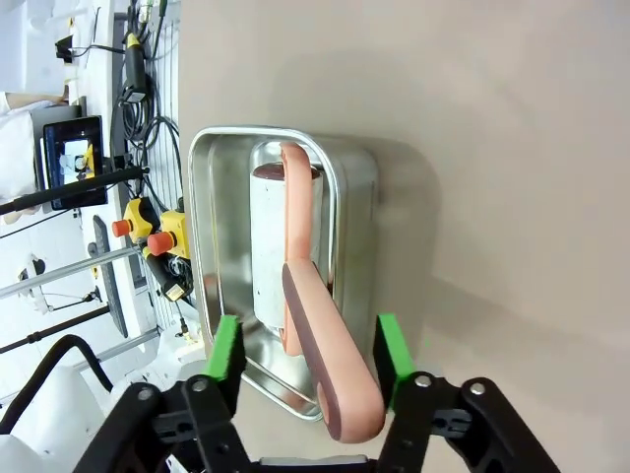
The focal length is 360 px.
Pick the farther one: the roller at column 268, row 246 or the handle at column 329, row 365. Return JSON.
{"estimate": "roller"}
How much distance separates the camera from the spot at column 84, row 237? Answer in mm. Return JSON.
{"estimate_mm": 1232}
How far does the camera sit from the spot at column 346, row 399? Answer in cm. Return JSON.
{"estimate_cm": 10.4}
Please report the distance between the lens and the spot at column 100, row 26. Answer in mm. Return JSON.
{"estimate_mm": 695}
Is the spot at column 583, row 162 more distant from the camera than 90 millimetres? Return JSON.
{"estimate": true}
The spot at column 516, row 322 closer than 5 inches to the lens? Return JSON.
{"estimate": false}
